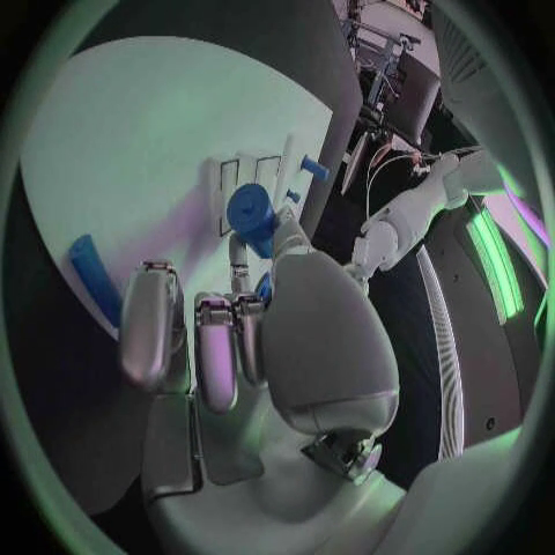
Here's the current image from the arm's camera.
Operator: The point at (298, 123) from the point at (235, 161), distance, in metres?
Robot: 0.125 m
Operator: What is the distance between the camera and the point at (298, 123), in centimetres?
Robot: Estimated at 16.4 cm.
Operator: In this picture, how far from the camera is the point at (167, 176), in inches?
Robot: Looks like 3.0 in.
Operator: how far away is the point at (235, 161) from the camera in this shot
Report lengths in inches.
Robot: I'd estimate 4.0 in.
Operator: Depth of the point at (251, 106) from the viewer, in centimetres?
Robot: Close to 9.9 cm.
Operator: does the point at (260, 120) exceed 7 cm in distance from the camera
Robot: Yes
